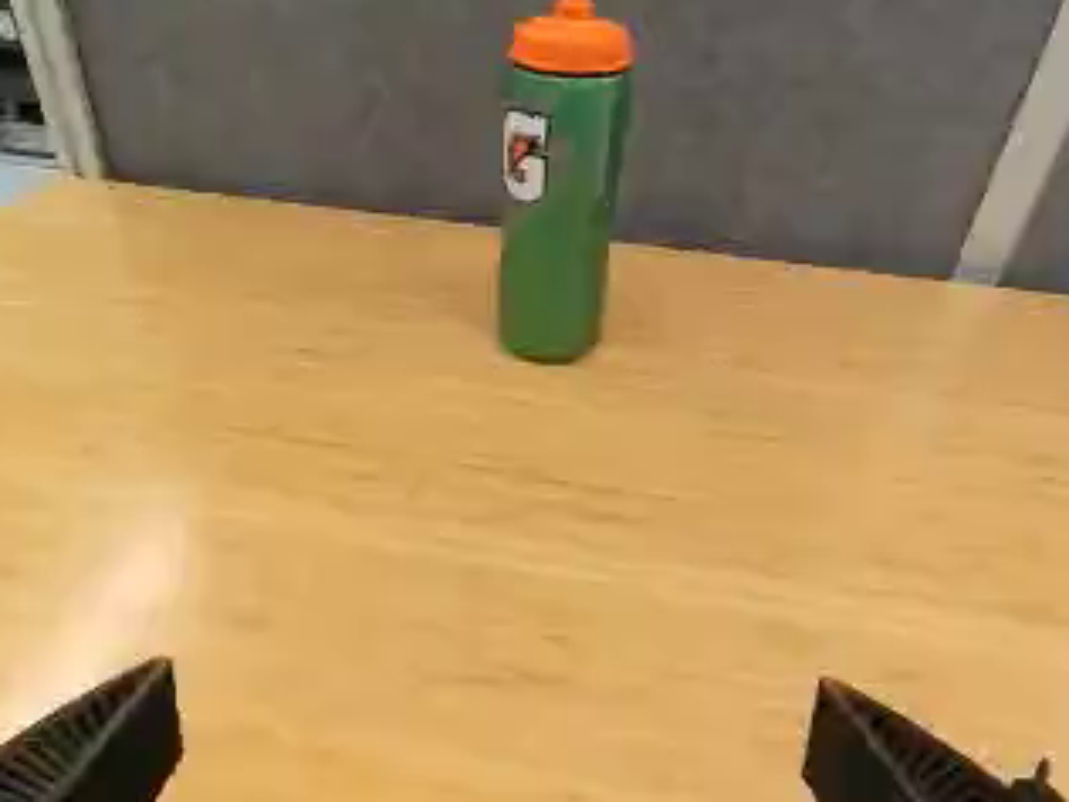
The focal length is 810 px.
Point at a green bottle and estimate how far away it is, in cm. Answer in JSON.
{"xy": [570, 69], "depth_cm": 44.3}
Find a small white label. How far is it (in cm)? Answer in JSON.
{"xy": [522, 130], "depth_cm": 47.0}
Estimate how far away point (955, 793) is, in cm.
13.7
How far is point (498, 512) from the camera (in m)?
0.446
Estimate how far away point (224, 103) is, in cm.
75.0
